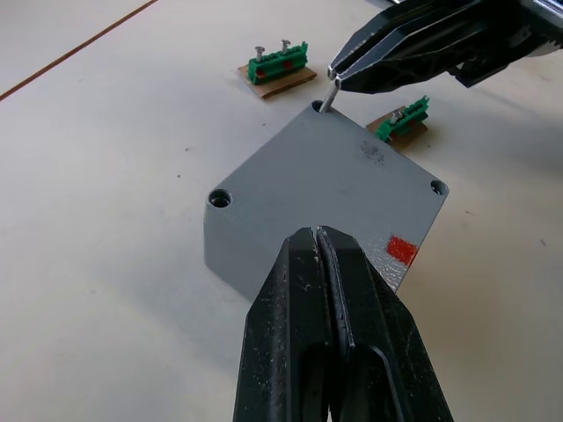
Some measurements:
To fit around the small green terminal block @ (273, 66), the fingers should spread 1.6 cm.
Relative to the camera, the small green terminal block @ (273, 66) sits at a depth of 22.9 cm.
